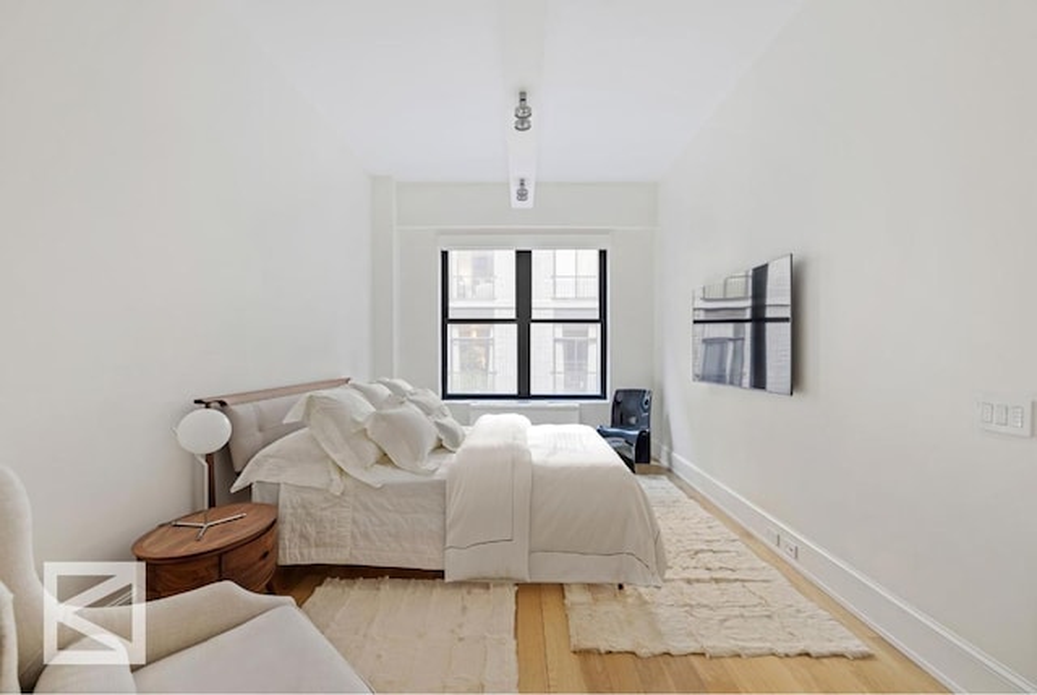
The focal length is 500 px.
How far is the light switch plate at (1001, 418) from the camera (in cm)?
157.6
